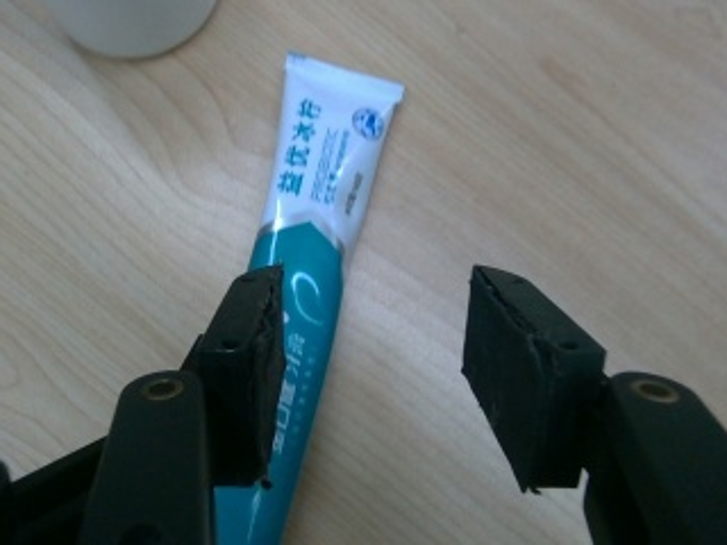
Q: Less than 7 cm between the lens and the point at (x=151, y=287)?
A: no
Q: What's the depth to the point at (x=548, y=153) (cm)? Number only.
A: 20
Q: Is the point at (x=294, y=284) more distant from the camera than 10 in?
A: no
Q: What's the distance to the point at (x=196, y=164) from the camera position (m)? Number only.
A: 0.19
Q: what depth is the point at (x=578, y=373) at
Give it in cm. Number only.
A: 7
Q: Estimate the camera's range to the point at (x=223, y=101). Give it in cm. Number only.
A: 19
